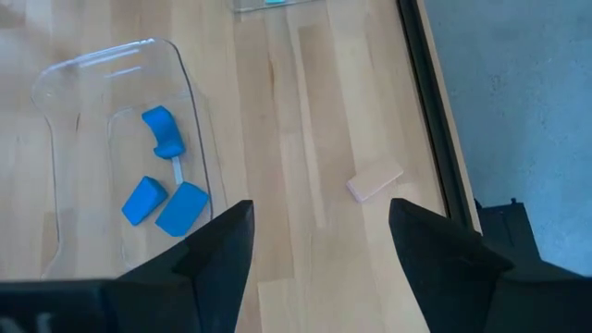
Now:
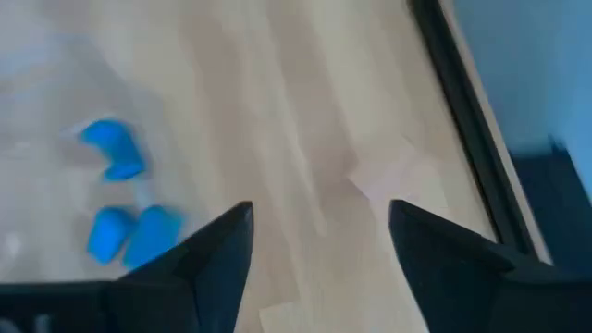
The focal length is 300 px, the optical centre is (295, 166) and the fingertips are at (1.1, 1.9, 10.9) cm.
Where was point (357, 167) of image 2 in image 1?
[355, 176]
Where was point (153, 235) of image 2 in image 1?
[185, 205]
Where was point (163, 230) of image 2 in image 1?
[194, 202]
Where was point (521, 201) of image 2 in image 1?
[473, 211]
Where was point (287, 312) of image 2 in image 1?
[282, 287]
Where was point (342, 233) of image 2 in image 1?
[337, 228]
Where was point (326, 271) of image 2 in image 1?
[319, 256]
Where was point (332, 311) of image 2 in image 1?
[319, 290]
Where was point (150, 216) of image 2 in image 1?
[183, 191]
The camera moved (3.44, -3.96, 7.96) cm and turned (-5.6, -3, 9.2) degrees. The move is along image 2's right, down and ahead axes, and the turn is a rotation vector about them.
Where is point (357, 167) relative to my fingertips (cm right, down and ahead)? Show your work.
In image 1: (355, 176)
Lens distortion: small
Without the rotation = (355, 176) rotated by (5.6, 3, -9.2) degrees = (370, 136)
Disparity in y = 136 - 167 = -31 px
Pixels from centre = 136 - 166 = -30 px
Depth = (focal length · move down - pixels from centre · move ahead) / disparity = (300 · (-3.96) - (-30) · 7.96) / (-31) = (-1188 - (-238.8)) / (-31) = -949.2 / (-31) = 30.6 cm
Right of the camera = (x - centre x) · depth / focal length = (357 - 295) · 30.6 / 300 = 6.3 cm
Down from the camera = (y - centre y) · depth / focal length = (167 - 166) · 30.6 / 300 = 0.1 cm
Offset = (right, down, depth) - fingertips = (6.3, 0.1, 30.6) - (1.1, 1.9, 10.9) = (5.2, -1.8, 19.7) cm
Between the fingers? no
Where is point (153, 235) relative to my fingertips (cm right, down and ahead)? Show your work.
In image 1: (185, 205)
Lens distortion: small
Without the rotation = (185, 205) rotated by (5.6, 3, -9.2) degrees = (209, 191)
Disparity in x = 209 - 153 = 56 px
Pixels from centre = 209 - 295 = -86 px
Depth = (focal length · move right - pixels from centre · move ahead) / disparity = (300 · 3.44 - (-86) · 7.96) / 56 = (1032 - (-684.56)) / 56 = 1716.56 / 56 = 30.7 cm
Right of the camera ≈ -14.7 cm
Down from the camera ≈ 7.2 cm
Offset = (right, down, depth) - fingertips = (-14.7, 7.2, 30.7) - (1.1, 1.9, 10.9) = (-15.8, 5.3, 19.8) cm
Between the fingers? no
